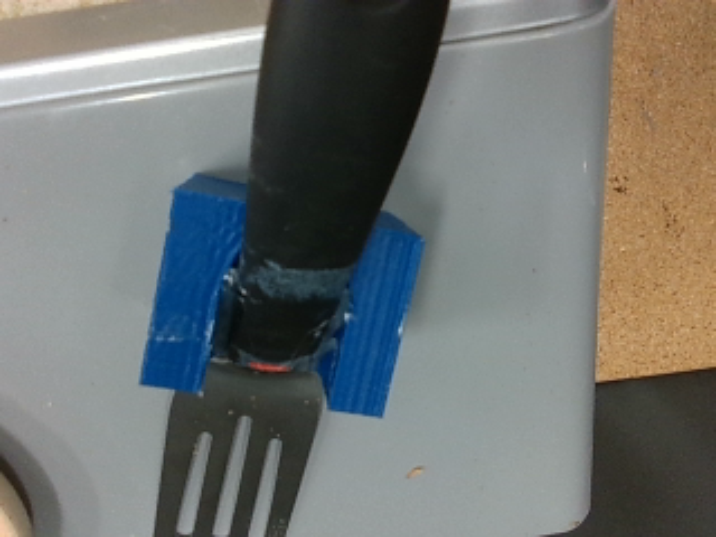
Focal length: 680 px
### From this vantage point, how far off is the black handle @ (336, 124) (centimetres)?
10.1 cm

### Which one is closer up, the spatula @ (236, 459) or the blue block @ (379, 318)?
the blue block

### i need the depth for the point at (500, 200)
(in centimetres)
17.7 cm

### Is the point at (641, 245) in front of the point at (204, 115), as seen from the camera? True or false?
false

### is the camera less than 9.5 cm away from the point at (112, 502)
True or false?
false

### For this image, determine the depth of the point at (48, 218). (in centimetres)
16.8 cm

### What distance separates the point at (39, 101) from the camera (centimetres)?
15.6 cm

